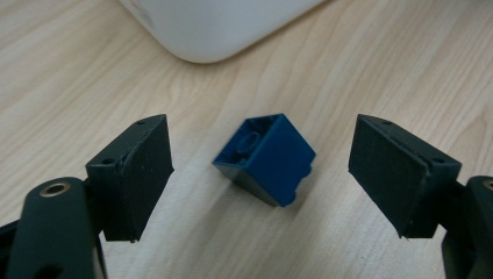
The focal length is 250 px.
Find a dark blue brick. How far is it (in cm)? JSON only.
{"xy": [268, 157], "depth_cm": 10.7}
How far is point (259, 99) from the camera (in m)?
0.154
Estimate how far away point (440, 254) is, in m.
0.112
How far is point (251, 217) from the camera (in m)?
0.122
